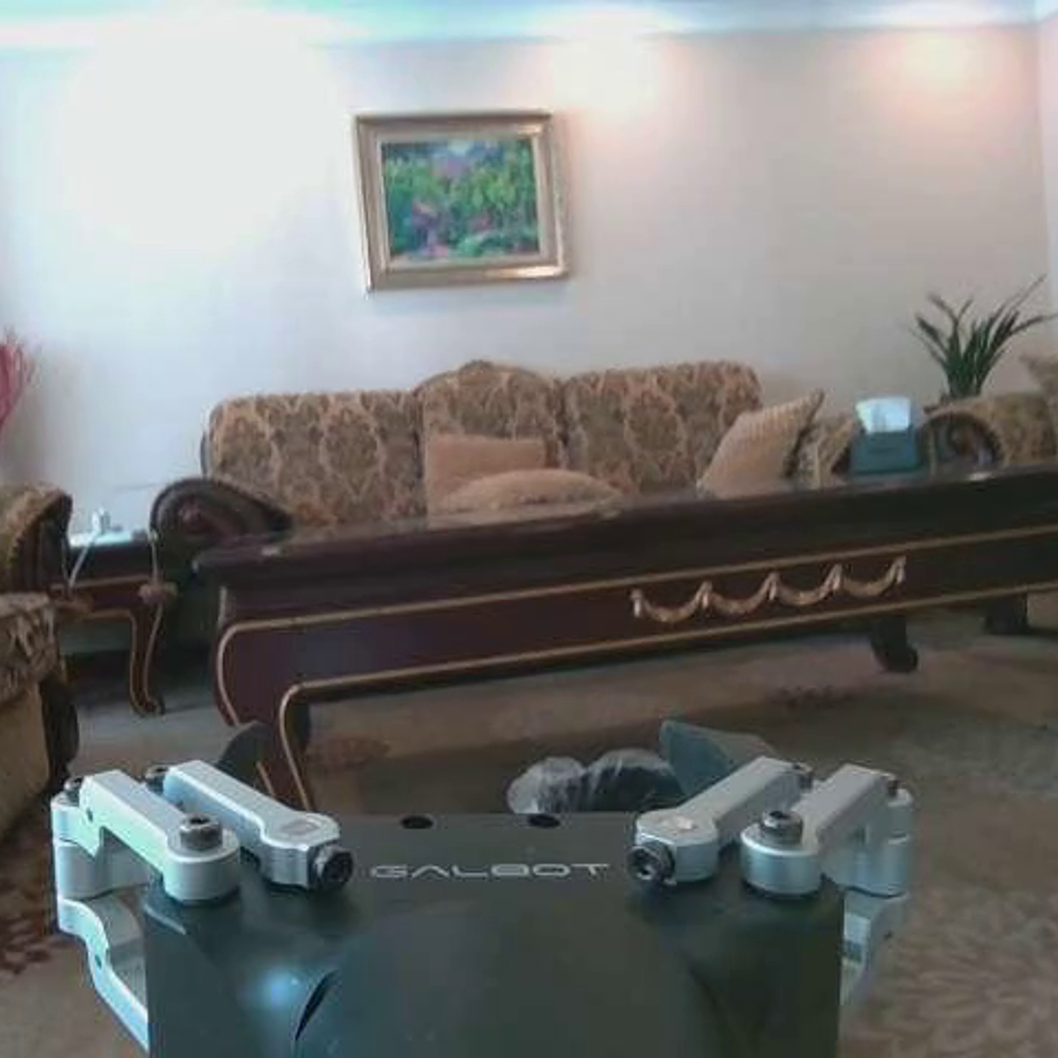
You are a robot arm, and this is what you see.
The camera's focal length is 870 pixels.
Question: How broad is the framed landscape painting?
Answer: About 0.78 m

